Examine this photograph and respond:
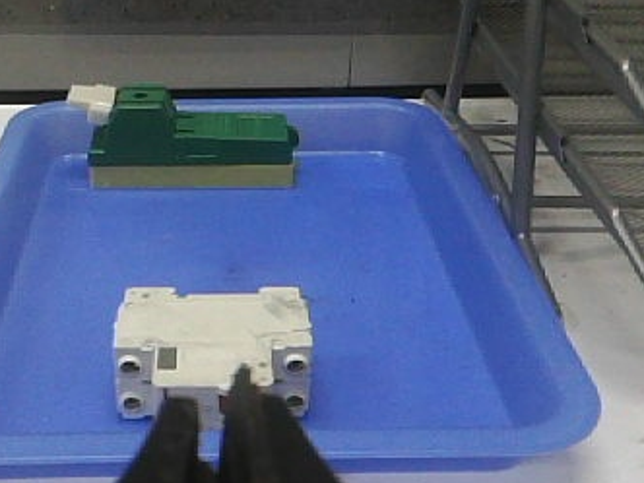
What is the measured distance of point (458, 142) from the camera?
54.9 cm

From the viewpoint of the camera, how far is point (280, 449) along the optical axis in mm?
96

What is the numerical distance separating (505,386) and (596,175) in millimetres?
100

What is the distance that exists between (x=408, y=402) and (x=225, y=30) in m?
0.349

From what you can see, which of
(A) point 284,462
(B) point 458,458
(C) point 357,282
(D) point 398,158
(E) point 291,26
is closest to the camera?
(A) point 284,462

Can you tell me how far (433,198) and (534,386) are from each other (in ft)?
0.554

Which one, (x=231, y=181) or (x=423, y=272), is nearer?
(x=423, y=272)

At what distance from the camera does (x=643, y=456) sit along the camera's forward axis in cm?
37.3

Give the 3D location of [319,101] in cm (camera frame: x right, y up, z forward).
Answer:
(-0.2, 8.6, 58.9)

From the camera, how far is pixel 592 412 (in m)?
0.347

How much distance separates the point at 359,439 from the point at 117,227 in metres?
0.225

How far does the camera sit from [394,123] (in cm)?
59.0

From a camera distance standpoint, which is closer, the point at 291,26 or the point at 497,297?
the point at 497,297

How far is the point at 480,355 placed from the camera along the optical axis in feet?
1.365

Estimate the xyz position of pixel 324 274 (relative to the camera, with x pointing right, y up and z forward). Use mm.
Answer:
(1, -16, 469)

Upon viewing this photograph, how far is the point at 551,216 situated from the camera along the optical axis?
1.765 feet

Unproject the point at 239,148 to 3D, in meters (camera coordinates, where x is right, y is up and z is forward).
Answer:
(-0.046, 0.052, 0.536)

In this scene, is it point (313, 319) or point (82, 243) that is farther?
point (82, 243)

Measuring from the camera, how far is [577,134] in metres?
0.529

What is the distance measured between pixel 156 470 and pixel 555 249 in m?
0.441

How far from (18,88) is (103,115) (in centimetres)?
16.3

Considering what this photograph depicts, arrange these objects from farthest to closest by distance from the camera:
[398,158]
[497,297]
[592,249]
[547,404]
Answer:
[398,158]
[592,249]
[497,297]
[547,404]

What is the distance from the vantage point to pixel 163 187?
1.771 ft
